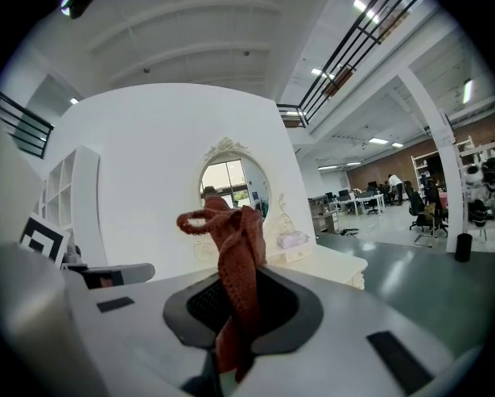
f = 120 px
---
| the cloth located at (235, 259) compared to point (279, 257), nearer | The cloth located at (235, 259). |
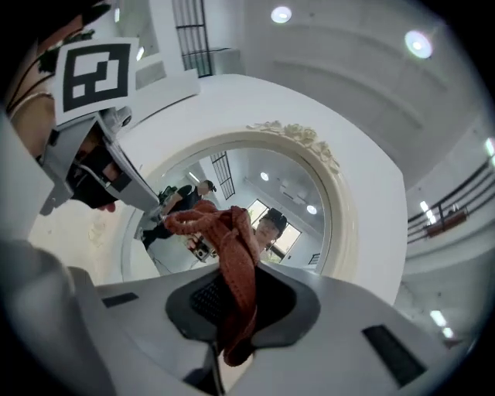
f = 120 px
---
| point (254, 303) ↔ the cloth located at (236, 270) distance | 31 millimeters. |
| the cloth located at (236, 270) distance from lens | 80 millimeters. |
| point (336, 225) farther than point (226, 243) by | 103 millimeters. |
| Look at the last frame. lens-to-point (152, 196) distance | 125 millimeters. |
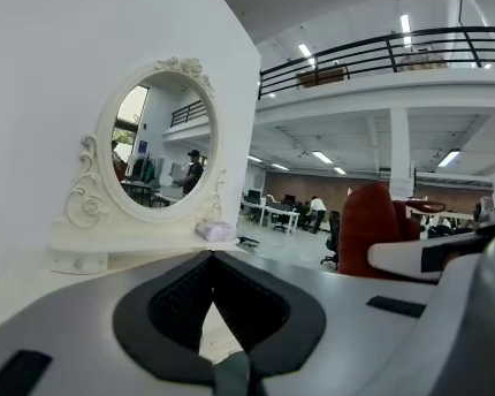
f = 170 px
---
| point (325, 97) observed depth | 2335 millimeters. |
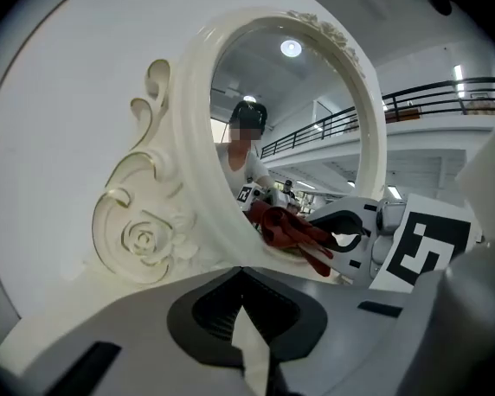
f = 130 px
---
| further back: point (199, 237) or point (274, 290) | Point (199, 237). |
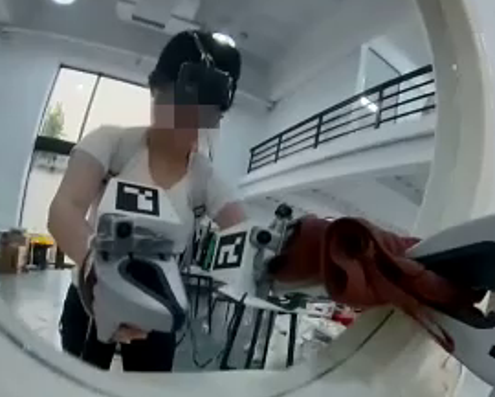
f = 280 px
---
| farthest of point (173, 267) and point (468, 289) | Point (173, 267). |
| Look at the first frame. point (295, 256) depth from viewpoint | 642 millimeters. |
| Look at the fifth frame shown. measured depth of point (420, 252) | 164 millimeters. |
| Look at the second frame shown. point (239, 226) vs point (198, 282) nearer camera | Point (198, 282). |
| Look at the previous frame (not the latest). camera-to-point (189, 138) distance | 136 millimeters. |
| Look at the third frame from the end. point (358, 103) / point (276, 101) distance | 1367 millimeters. |
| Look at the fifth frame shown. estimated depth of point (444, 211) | 259 millimeters. |
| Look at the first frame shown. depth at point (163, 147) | 723 millimeters. |
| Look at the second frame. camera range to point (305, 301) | 42 millimeters. |
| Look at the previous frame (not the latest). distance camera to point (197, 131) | 137 millimeters. |
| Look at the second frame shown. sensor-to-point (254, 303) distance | 74 millimeters. |
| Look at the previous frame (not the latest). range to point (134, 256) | 131 millimeters. |
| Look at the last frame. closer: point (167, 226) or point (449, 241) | Point (449, 241). |
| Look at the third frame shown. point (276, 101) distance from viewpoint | 2849 millimeters. |
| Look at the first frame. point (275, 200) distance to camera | 777 millimeters. |
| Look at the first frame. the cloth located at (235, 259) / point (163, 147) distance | 952 millimeters. |
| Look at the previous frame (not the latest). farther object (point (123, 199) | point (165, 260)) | Point (165, 260). |
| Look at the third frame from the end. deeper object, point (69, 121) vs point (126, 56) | Point (126, 56). |
